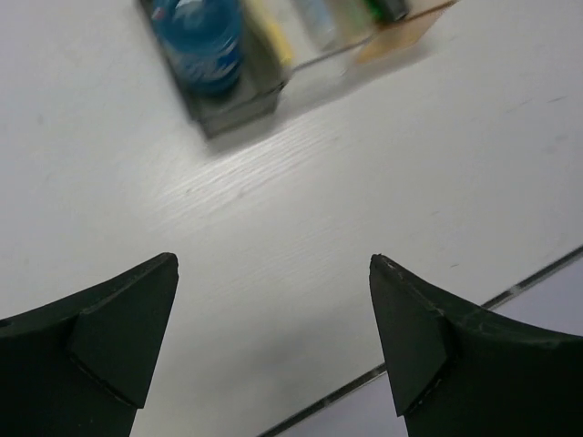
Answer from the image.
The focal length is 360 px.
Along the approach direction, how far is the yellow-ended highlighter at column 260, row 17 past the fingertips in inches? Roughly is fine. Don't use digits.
ten inches
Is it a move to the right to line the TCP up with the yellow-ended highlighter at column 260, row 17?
no
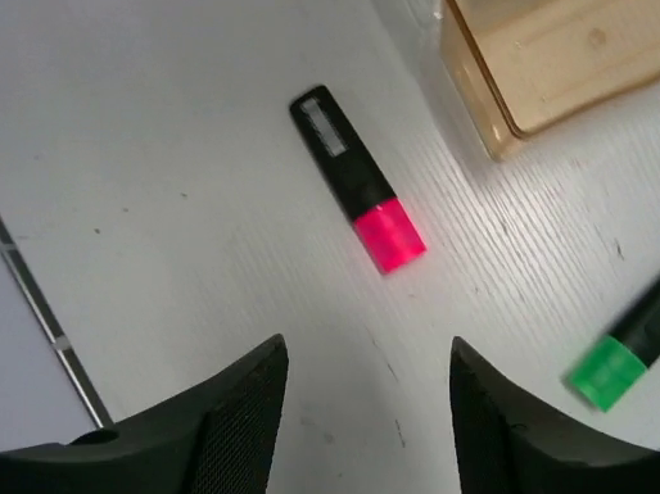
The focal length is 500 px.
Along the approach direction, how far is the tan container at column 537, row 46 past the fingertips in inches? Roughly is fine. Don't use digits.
seven inches
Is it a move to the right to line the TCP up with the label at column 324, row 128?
no
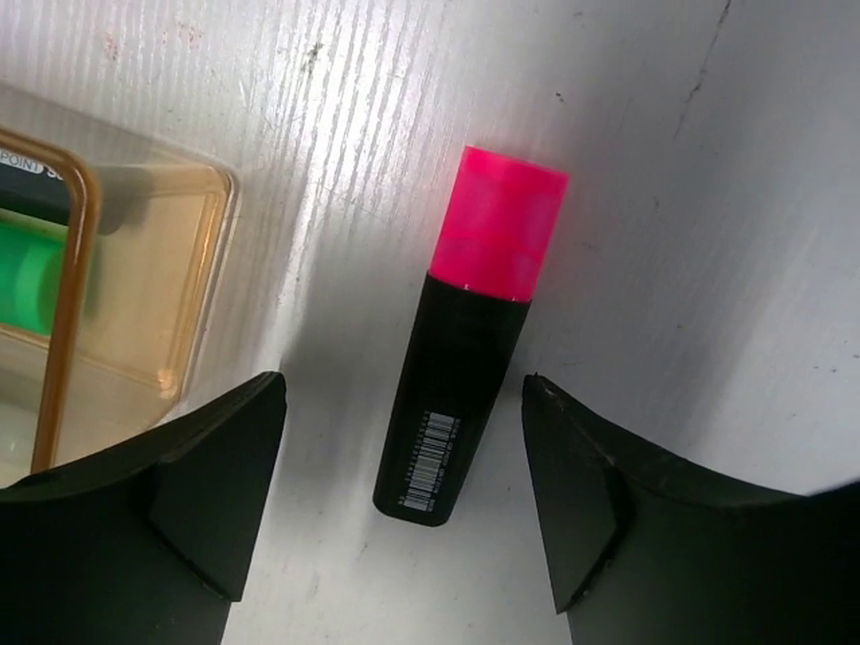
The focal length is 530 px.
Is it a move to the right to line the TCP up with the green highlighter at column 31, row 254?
no
